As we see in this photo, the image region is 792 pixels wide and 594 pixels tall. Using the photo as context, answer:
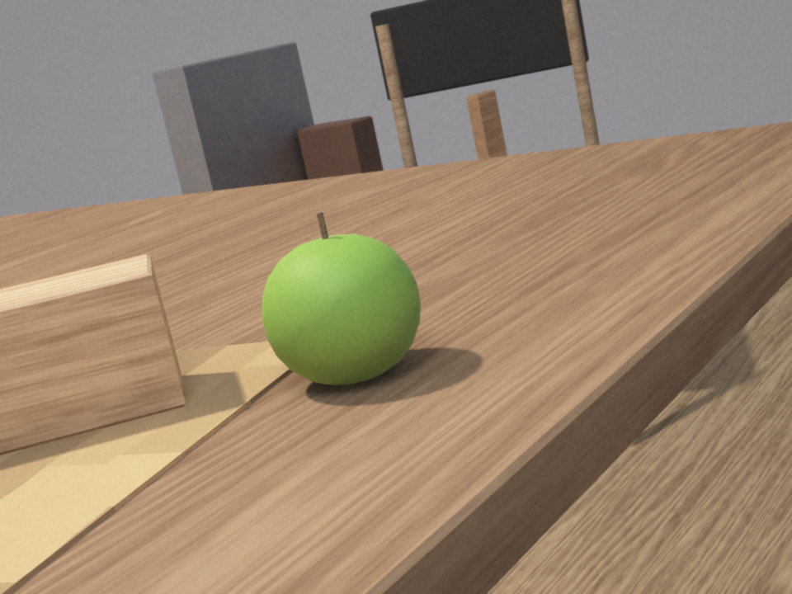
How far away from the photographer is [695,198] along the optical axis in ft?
2.128

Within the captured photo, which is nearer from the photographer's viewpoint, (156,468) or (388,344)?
(156,468)

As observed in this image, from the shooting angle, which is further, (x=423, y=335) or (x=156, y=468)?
(x=423, y=335)

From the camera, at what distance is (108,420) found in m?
0.448

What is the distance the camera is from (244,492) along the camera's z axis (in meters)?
0.358

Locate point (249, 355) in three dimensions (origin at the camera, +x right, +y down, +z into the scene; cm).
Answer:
(-6.5, 2.6, 51.1)

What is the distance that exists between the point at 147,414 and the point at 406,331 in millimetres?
109

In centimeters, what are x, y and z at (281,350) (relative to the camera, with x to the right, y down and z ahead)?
(-4.3, 2.0, 43.0)

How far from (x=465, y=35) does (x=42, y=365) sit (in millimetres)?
1999

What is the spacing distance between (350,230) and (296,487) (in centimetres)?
44.1

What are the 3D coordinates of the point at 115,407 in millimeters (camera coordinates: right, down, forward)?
(-109, 43, 448)

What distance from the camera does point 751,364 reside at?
7.789 feet

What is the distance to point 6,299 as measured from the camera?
1.468 ft

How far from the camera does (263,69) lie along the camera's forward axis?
2511mm

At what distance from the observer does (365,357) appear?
422 mm

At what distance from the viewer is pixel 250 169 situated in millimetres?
2467

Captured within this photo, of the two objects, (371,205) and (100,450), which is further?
(371,205)

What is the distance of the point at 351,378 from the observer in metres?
0.429

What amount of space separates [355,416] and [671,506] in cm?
152.1

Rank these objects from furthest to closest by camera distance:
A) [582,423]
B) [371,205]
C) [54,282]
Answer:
[371,205] → [54,282] → [582,423]

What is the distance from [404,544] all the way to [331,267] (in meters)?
0.143

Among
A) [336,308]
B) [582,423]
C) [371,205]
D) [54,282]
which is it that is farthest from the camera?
[371,205]

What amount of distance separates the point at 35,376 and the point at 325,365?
0.369 ft
